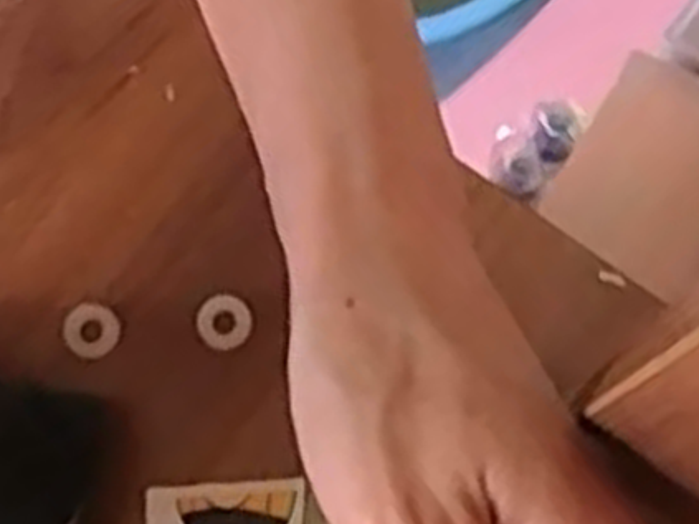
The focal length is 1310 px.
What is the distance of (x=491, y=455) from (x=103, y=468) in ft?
0.47

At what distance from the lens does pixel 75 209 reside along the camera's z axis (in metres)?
0.37

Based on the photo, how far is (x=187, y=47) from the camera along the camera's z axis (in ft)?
1.23

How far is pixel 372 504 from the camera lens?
0.23 metres

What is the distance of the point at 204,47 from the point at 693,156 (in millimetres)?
339

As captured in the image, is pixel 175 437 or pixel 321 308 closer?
pixel 321 308

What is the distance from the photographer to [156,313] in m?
0.36

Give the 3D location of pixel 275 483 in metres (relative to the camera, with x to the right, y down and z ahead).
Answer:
(-0.019, 0.058, 0.345)

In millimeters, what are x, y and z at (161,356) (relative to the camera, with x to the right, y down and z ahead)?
(-50, 25, 354)

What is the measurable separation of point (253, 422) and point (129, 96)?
0.10 meters

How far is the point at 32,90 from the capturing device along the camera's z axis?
375 mm

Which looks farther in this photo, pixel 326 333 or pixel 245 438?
pixel 245 438

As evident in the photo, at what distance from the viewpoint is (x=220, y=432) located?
34.9 centimetres

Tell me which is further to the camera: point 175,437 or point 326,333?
point 175,437

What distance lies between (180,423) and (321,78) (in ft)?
0.41

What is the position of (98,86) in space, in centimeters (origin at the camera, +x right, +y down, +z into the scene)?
(-7.0, -4.9, 37.4)

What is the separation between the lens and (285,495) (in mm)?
345

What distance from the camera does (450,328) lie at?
0.24 metres

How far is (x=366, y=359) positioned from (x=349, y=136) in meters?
0.05

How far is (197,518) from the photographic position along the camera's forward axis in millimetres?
345

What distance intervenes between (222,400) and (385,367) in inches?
4.73
